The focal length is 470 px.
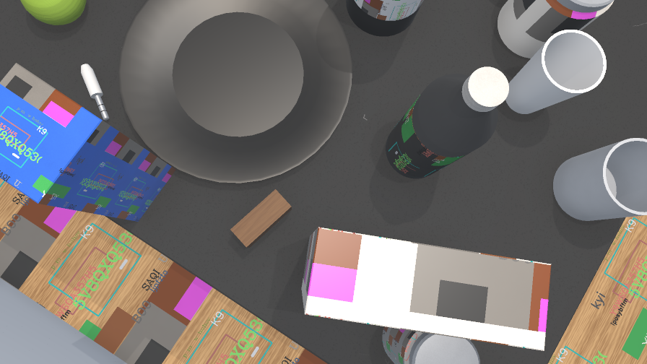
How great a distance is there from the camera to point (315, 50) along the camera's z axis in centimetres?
55.1

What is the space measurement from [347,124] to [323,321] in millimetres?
223

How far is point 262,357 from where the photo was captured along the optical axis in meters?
1.120

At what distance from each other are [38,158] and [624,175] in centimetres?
57.7

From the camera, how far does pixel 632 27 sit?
58.9cm

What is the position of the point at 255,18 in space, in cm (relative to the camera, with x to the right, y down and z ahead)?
(-8.1, -19.3, 55.8)

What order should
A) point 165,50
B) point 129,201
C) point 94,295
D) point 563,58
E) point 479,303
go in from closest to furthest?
point 479,303 < point 129,201 < point 563,58 < point 165,50 < point 94,295

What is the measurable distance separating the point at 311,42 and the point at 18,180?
1.124ft

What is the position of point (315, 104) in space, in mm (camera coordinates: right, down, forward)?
(-9, -89, 541)

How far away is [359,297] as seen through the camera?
31.4 centimetres

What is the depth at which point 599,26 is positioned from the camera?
58.6cm

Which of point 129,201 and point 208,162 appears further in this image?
point 208,162

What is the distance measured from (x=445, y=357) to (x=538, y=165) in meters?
0.278

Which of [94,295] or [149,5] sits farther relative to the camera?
[94,295]

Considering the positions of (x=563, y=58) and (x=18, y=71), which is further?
(x=563, y=58)

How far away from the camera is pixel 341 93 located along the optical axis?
0.537 m

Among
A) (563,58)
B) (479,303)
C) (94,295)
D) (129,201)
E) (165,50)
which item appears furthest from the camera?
(94,295)

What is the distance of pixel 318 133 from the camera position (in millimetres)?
530

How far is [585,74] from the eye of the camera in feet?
1.609

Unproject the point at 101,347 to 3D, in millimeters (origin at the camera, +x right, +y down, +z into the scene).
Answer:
(-514, 384, 1096)

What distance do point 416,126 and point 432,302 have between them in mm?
162

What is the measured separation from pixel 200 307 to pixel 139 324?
0.481ft

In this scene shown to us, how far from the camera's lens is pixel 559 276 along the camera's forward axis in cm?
53.9
